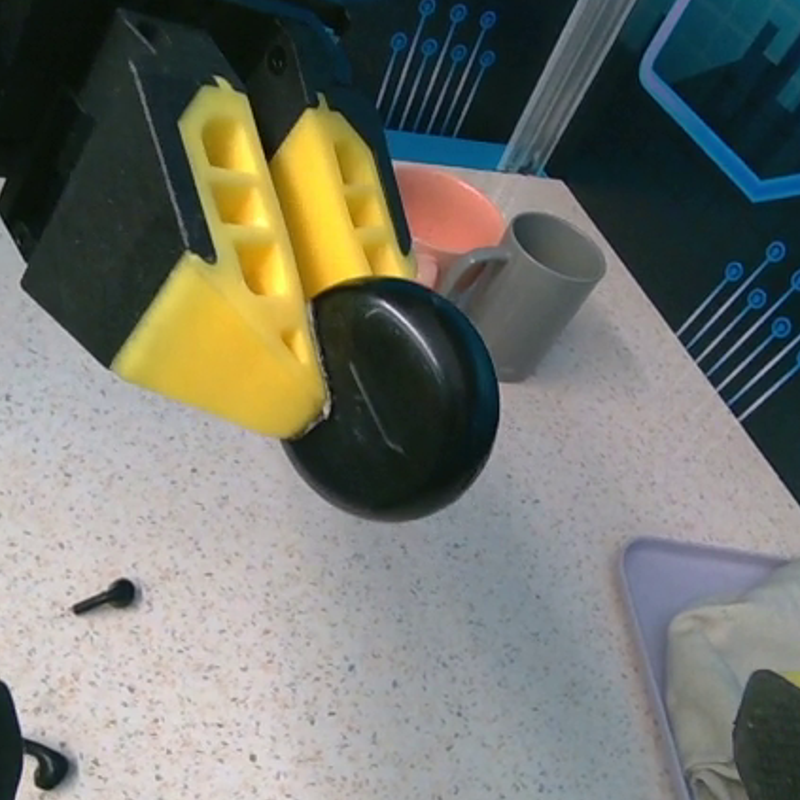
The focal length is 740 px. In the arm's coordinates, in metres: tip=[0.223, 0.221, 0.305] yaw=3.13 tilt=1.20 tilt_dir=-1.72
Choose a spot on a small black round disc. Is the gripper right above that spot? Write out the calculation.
Small black round disc: at (403, 443)
Going straight down, the gripper lands: below the image
Offset right in the image ≈ 0.009 m
Offset up in the image ≈ 0.055 m
Image right, in the arm's axes = (cos(yaw), sin(yaw)) = (cos(3.13), sin(3.13)) = (-1.000, 0.012)
Image up, in the arm's axes = (-sin(yaw), cos(yaw)) = (-0.012, -1.000)
Move = offset right * image right + offset up * image up = 0.009 * (-1.000, 0.012) + 0.055 * (-0.012, -1.000) = (-0.010, -0.055) m
New position = tip + move = (0.223, 0.221) + (-0.010, -0.055) = (0.213, 0.166) m
Length of the move = sqrt((-0.010)^2 + (-0.055)^2) = 0.056 m
Lined up (within 0.02 m)? 0.056 >= 0.02, so no
